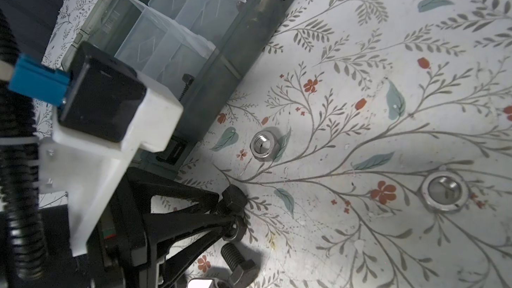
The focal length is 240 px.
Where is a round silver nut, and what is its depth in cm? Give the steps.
Pixel: (264, 147)
Edges: (265, 130), (265, 161)
Apparent size = 161 − 130 = 31 px
Real size ≈ 2.6 cm
Distance from the camera = focal length × real size / apparent size = 240 × 2.6 / 31 = 20.1 cm
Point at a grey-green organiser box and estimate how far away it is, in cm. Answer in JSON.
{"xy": [191, 17], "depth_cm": 24.8}
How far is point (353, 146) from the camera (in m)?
0.187
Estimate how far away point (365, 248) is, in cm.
16.6
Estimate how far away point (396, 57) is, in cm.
18.8
